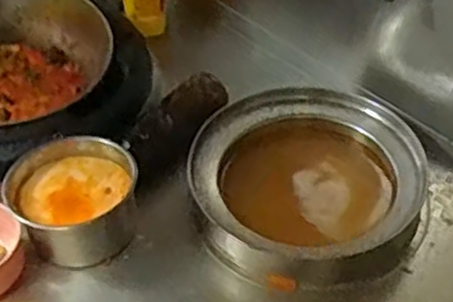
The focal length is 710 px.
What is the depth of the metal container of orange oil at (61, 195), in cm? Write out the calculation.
Edge pixels: (2, 199), (134, 199)
Actual span ≈ 16.5 cm
Apparent span = 134 − 2 = 132 px
Distance = focal length × actual span ÷ apparent span = 710 × 16.5 ÷ 132 = 88.8 cm
